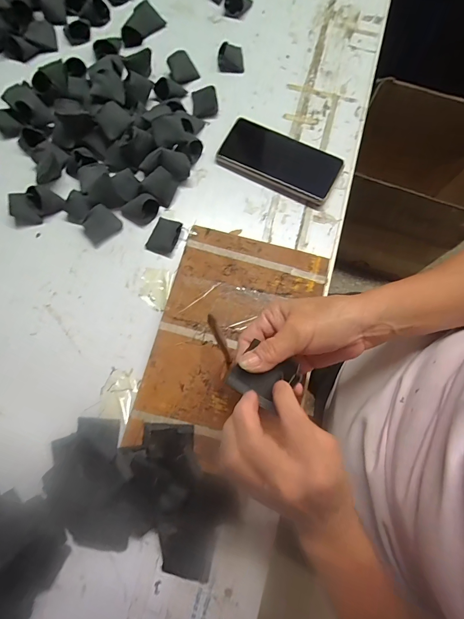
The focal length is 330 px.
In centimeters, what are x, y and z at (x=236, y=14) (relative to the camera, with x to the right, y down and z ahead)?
(0.7, -46.9, 52.2)

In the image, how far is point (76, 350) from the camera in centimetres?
38.9

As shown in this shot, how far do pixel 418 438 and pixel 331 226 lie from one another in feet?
0.889

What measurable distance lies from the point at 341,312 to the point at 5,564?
38.1 centimetres

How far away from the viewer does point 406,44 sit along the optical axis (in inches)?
34.96

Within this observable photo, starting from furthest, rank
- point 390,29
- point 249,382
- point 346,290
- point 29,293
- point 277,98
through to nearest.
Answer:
point 346,290 → point 390,29 → point 277,98 → point 29,293 → point 249,382

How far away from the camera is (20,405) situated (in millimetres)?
373

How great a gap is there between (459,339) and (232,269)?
243 mm

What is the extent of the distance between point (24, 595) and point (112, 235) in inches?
15.32

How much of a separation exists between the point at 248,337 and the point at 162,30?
53.2cm

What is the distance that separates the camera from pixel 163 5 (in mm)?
541

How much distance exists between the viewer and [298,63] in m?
0.503

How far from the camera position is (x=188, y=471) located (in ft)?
1.124

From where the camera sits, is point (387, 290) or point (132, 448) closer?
point (387, 290)

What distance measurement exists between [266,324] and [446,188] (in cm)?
107.8

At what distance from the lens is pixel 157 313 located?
40.0 centimetres

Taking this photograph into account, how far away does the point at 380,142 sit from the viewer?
41.08 inches

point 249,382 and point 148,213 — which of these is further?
point 148,213

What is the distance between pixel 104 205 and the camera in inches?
16.54

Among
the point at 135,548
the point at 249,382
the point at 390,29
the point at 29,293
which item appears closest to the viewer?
the point at 249,382

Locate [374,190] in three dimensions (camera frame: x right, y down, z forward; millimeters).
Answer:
(363, -301, 832)

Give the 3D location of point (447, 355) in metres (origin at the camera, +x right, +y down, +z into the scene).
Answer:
(0.189, 0.040, 0.288)
